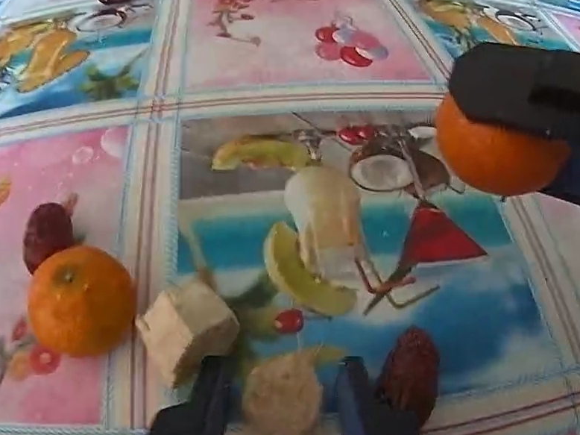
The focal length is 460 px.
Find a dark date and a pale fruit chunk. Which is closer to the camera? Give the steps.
Dark date: at (48, 230), depth ≈ 13.4 cm
Pale fruit chunk: at (280, 396), depth ≈ 10.8 cm
Comparison: 10.8 < 13.4
Answer: pale fruit chunk
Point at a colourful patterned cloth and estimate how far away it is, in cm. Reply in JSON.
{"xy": [285, 34], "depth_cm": 22.4}
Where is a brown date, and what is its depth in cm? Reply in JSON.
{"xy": [408, 365], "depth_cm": 11.4}
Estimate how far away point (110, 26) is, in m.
0.233
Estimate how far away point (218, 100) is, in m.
0.189
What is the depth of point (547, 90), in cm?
7.2
